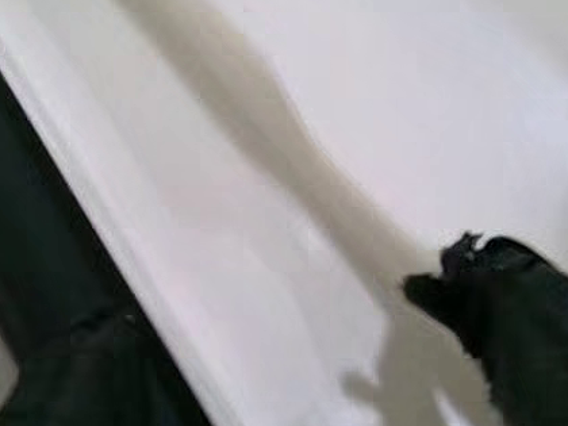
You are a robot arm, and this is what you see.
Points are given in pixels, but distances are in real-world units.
How far is the point at x=323, y=353 away from the point at x=244, y=387? Answer in a sentence.
A straight line from the point at x=323, y=353 to the point at x=244, y=387 would be 2.3 cm long.

Judge whether the point at x=471, y=323 lies more than 4 cm away from the camera.
yep

Could you estimate how far the point at x=361, y=338 is from the camera? Answer in a sentence.
The point at x=361, y=338 has a depth from the camera of 14.4 cm.

